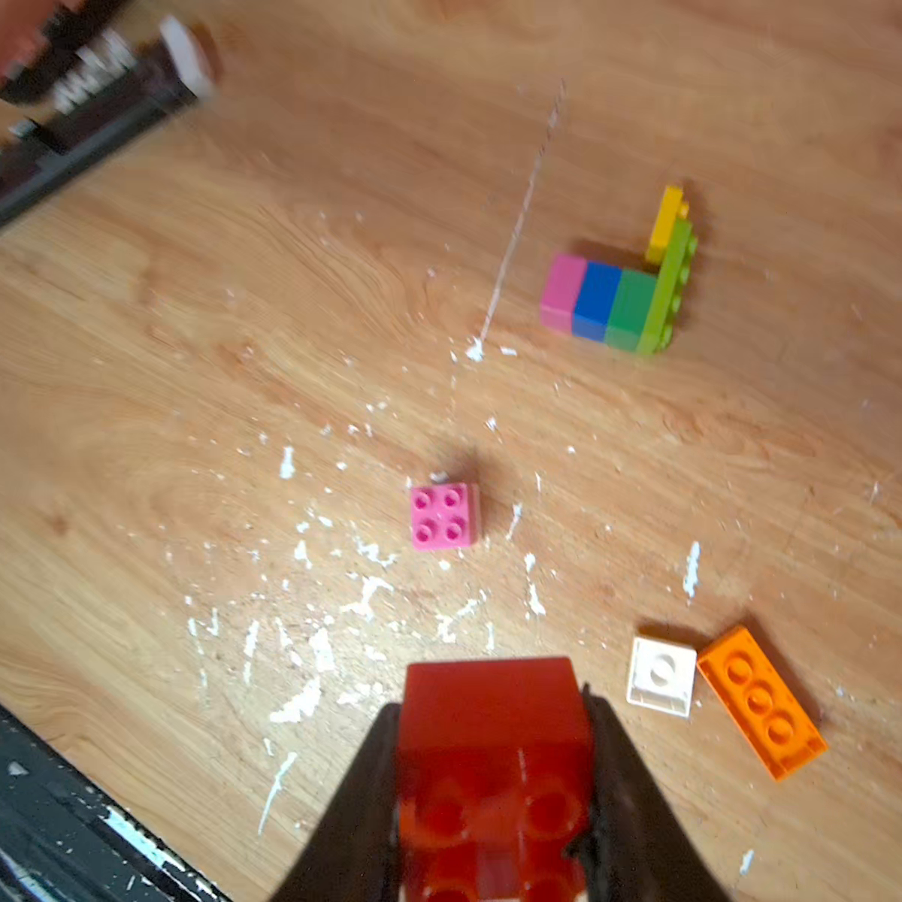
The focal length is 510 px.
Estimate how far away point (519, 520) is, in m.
0.301
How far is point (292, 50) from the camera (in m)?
0.365
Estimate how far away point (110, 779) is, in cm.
32.3
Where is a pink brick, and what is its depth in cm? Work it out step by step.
Pixel: (443, 505)
Edge pixels: (411, 518), (478, 515)
Size in the image = √((478 − 411)² + (518 − 515)²) = 67 px
True size ≈ 3.7 cm
Distance from the camera = focal length × true size ÷ size in the image = 510 × 3.7 ÷ 67 = 28.2 cm
